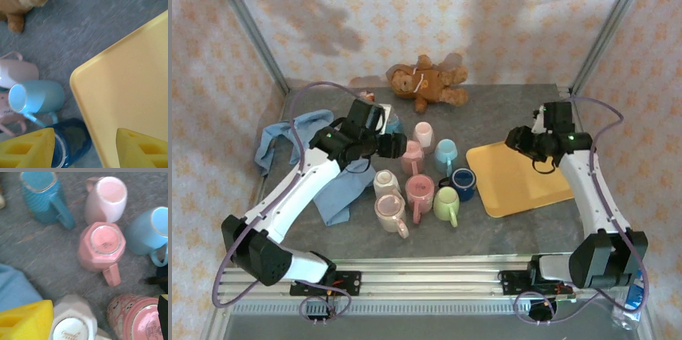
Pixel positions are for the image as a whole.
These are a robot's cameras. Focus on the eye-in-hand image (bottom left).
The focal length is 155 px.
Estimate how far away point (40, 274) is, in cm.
30.5
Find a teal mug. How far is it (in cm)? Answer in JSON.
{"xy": [42, 190], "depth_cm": 23.6}
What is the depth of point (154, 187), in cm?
40.6
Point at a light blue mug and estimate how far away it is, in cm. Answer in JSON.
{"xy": [154, 230], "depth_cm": 25.8}
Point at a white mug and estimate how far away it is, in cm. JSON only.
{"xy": [71, 324], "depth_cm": 19.5}
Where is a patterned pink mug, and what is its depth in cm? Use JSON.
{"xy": [130, 317], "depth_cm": 20.8}
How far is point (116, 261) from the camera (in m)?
0.245
